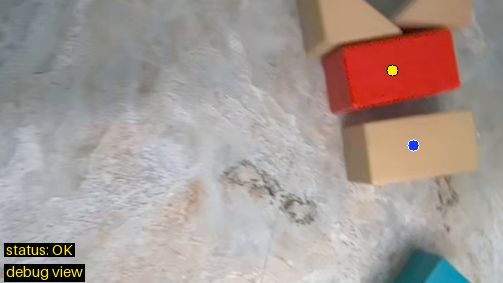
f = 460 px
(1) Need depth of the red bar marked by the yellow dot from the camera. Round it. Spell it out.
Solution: twenty-three centimetres
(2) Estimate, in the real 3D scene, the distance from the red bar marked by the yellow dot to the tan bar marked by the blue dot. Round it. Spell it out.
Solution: four centimetres
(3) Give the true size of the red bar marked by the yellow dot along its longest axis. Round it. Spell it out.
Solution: six centimetres
